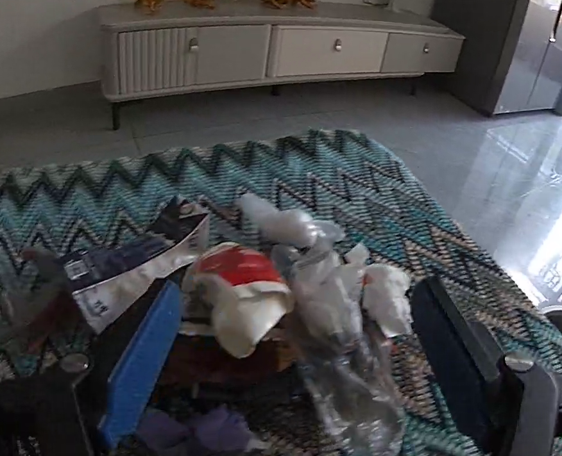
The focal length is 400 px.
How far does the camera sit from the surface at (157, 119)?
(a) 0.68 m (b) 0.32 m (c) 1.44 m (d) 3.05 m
(c)
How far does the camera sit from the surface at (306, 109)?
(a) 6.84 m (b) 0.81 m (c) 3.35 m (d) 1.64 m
(d)
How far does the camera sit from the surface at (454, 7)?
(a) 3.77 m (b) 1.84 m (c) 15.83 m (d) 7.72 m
(b)
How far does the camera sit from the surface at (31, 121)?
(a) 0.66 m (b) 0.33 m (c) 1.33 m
(c)
